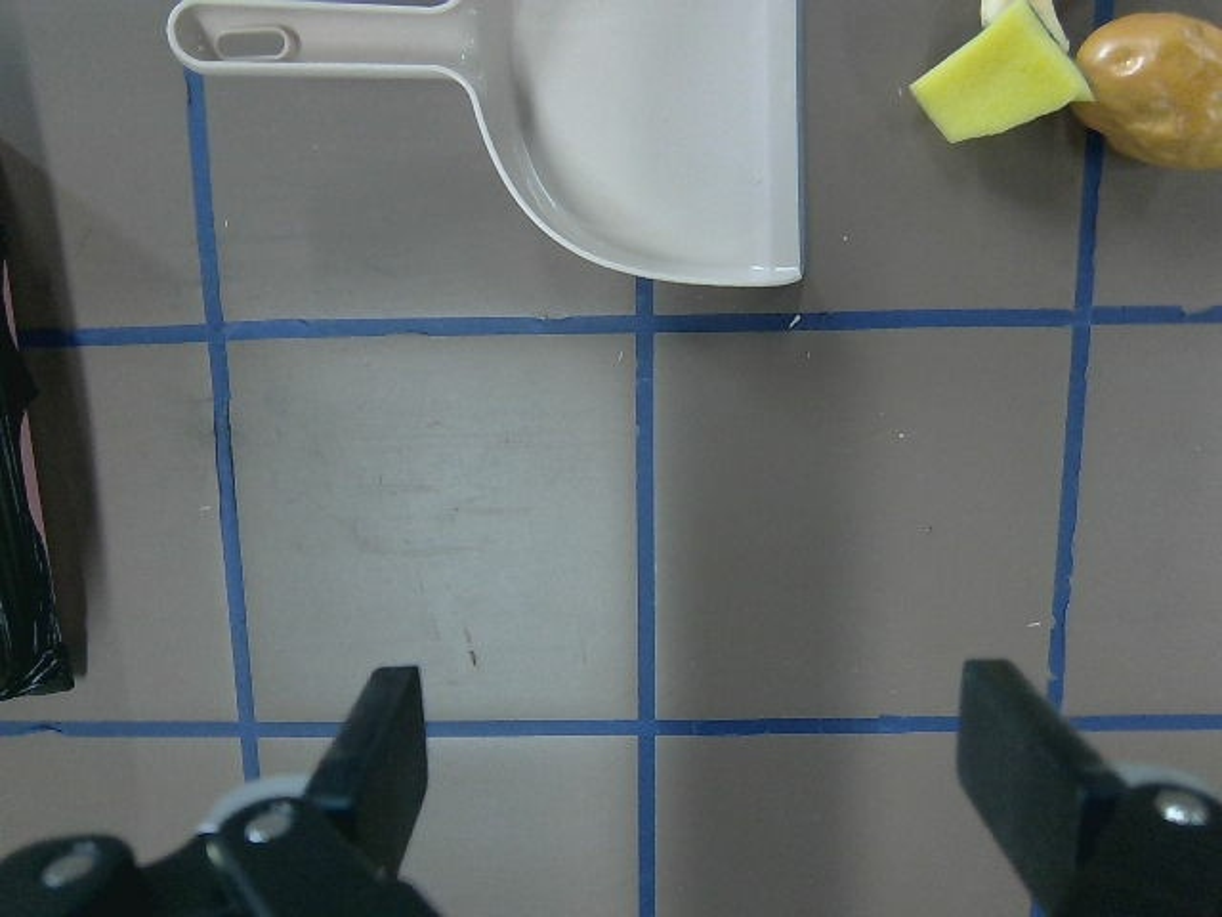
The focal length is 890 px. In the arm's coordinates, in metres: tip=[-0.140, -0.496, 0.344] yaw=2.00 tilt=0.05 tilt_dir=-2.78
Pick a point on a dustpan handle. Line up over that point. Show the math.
Dustpan handle: at (218, 37)
Going straight down, the gripper lands at: (659, 432)
Offset right in the image ≈ -0.193 m
Offset up in the image ≈ 0.188 m
Image right, in the arm's axes = (cos(yaw), sin(yaw)) = (cos(2.00), sin(2.00)) = (-0.416, 0.909)
Image up, in the arm's axes = (-sin(yaw), cos(yaw)) = (-0.909, -0.416)
Move = offset right · image right + offset up · image up = -0.193 · (-0.416, 0.909) + 0.188 · (-0.909, -0.416) = (-0.091, -0.254) m
New position = tip + move = (-0.140, -0.496) + (-0.091, -0.254) = (-0.231, -0.750) m
Length of the move = √((-0.091)² + (-0.254)²) = 0.270 m
Lined up before moving (within 0.02 m)? 0.270 ≥ 0.02, so no
